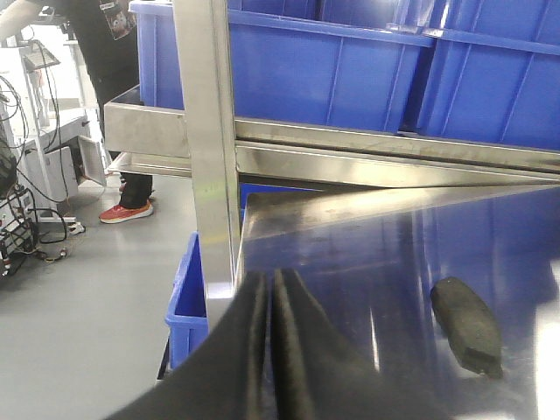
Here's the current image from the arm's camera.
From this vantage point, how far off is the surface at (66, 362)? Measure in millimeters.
~1397 millimeters
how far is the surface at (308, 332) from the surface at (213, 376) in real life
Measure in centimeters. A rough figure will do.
~2 centimeters
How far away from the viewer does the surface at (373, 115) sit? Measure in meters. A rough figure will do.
~0.72 meters
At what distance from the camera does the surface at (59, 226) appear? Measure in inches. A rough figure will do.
~90 inches
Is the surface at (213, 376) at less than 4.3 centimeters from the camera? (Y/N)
N
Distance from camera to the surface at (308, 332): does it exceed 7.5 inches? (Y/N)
N
